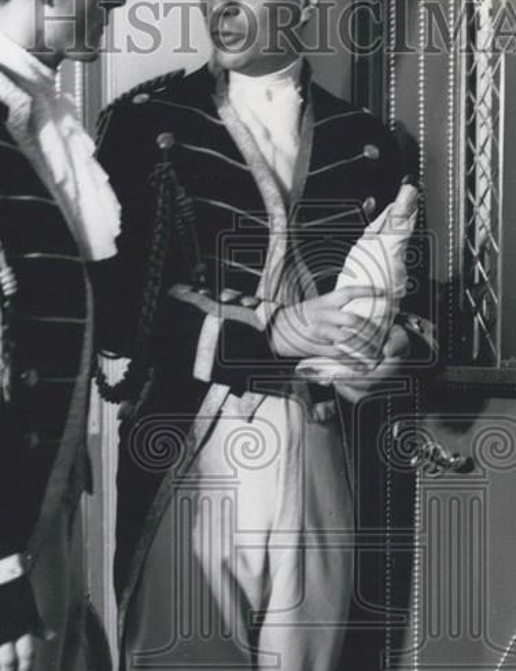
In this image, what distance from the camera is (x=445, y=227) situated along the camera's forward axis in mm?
2216

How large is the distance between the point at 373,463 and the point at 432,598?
0.73 feet

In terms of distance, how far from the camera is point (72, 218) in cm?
196

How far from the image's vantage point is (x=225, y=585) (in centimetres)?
211

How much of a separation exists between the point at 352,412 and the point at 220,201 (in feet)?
1.23

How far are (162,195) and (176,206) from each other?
24mm

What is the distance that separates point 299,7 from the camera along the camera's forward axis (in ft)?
7.10

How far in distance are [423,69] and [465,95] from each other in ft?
0.24

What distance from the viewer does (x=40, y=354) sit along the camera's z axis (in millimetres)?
1904

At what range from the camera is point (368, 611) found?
7.35 feet

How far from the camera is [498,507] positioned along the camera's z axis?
217cm

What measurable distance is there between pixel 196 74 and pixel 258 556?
0.68m

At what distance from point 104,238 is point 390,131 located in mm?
485

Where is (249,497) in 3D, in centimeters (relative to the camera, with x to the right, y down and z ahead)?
(-1, 23, 211)

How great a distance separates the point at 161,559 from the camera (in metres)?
2.13

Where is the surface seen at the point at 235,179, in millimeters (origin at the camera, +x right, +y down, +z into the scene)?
(-31, -216, 2107)

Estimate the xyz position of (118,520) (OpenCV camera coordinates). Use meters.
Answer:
(-0.20, 0.27, 2.15)

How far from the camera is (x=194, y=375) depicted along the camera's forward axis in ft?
6.86
